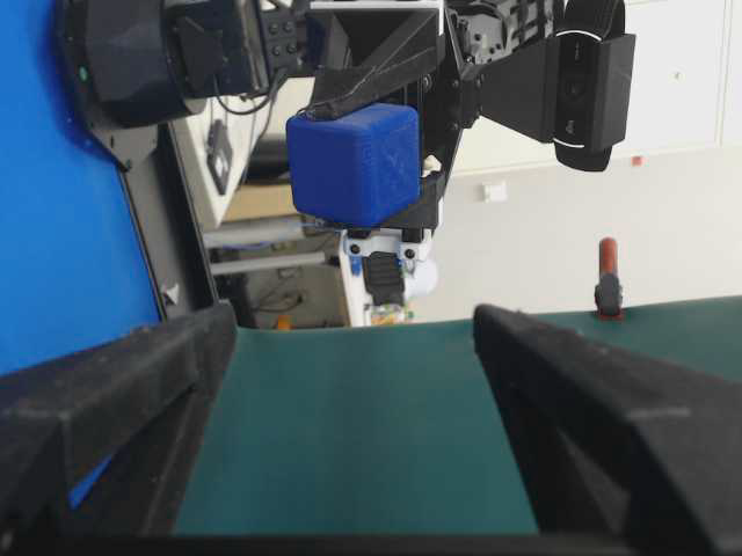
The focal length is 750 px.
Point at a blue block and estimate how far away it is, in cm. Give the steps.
Pixel: (354, 162)
Endpoints: (291, 173), (418, 160)
Apparent size = √((418 − 291)² + (173 − 160)²) = 128 px
Actual size ≈ 5.3 cm
Distance = focal length × actual size ÷ apparent size = 750 × 5.3 ÷ 128 = 31.1 cm
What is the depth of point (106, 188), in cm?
71.3
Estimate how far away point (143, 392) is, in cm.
10.7
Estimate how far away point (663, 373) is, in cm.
10.4
